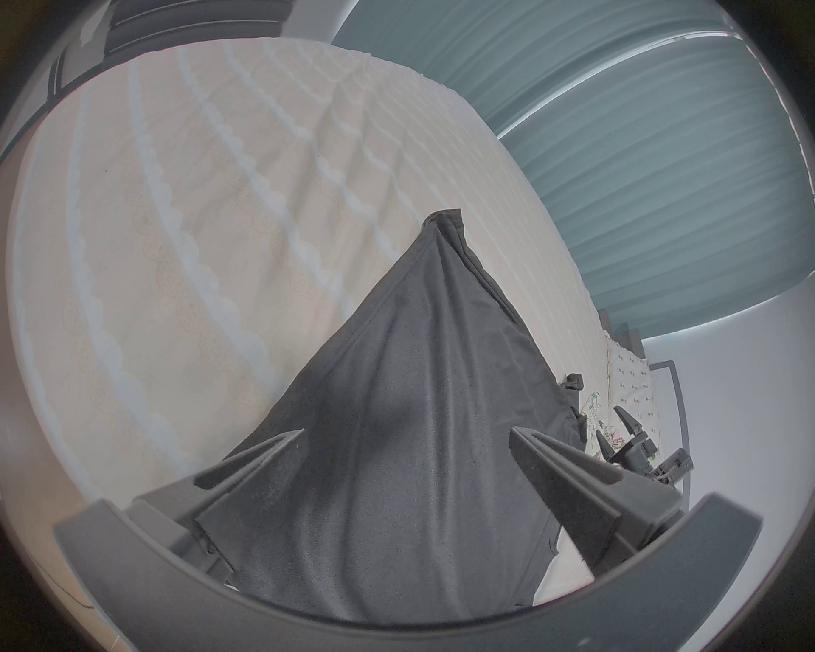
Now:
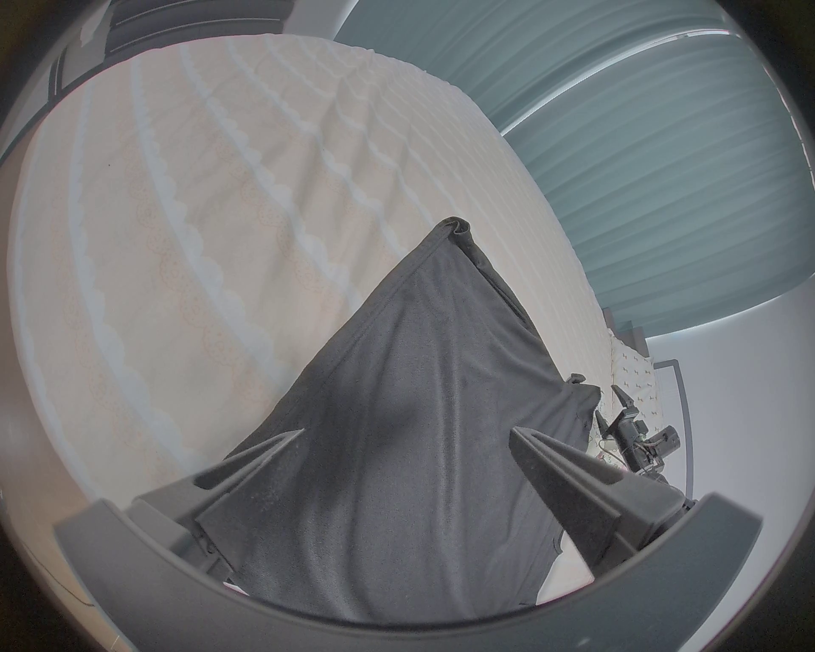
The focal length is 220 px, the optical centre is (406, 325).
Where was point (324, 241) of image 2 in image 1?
[318, 248]
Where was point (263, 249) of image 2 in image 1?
[258, 256]
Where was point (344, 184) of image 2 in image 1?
[338, 190]
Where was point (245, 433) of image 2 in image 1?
[241, 437]
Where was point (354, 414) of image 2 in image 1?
[347, 417]
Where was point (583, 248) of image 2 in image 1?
[578, 250]
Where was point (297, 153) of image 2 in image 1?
[292, 159]
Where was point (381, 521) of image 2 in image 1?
[375, 523]
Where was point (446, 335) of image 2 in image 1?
[439, 340]
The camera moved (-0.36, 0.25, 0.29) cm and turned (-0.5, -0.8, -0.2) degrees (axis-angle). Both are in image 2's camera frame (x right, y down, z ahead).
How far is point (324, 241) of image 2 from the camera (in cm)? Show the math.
Match in image 1: (318, 248)
Lens distortion: small
Corrected for the turn = (318, 248) rotated by (0.5, 0.8, 0.2) degrees = (322, 246)
Disparity in y = 246 - 241 = 5 px, too small to triangulate
Estimated depth: about 16.0 cm
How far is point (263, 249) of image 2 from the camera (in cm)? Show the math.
Match in image 1: (258, 256)
Lens distortion: too large to triangulate
Estimated depth: about 13.1 cm
